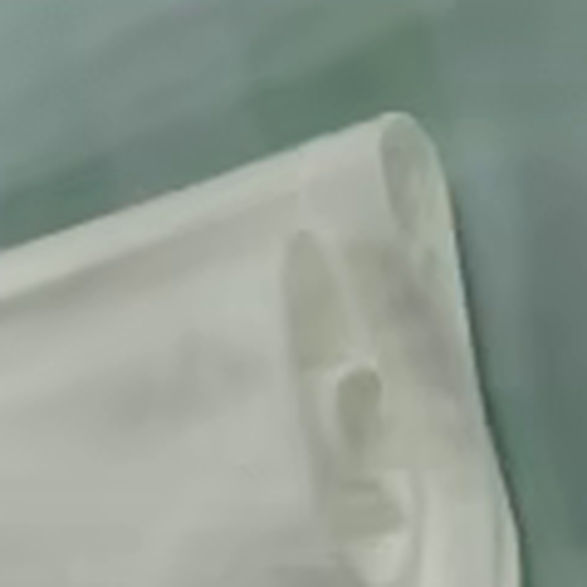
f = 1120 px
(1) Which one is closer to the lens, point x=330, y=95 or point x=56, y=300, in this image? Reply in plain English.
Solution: Point x=330, y=95, by the look of it.
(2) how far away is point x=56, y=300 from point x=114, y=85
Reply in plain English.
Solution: 49mm
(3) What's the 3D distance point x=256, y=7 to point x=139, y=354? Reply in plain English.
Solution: That's roughly 74mm.
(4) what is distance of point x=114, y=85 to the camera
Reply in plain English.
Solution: About 242mm.
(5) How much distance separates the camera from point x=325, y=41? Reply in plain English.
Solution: That's 212mm.
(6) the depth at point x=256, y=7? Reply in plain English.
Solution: Maybe 220mm.
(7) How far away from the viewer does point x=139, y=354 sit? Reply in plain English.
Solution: The depth is 241mm.
